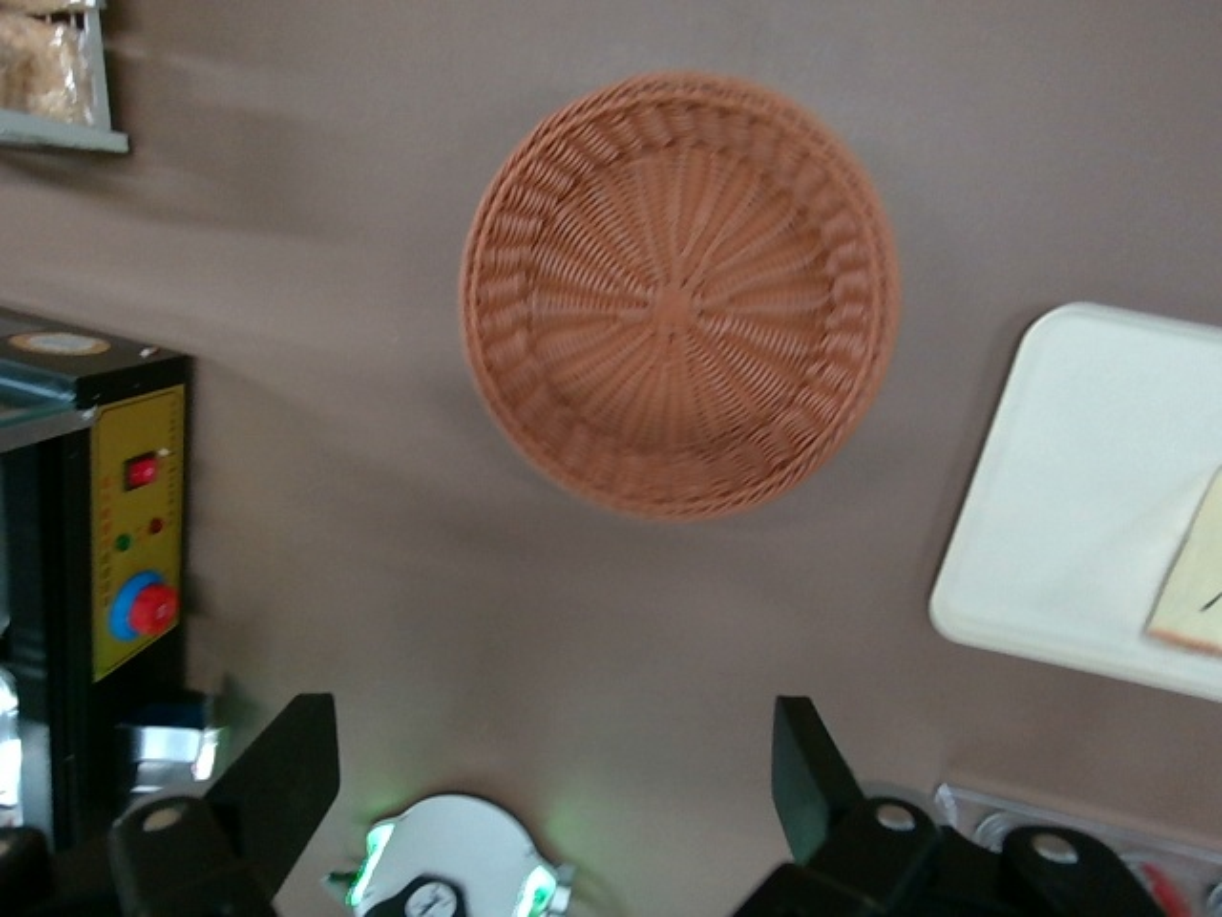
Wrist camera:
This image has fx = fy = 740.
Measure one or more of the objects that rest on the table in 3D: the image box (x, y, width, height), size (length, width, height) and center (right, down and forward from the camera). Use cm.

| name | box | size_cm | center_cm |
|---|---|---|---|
| round wicker basket | [460, 73, 439, 447] | [28.5, 28.3, 6.1] | [4.4, -10.4, 52.4] |

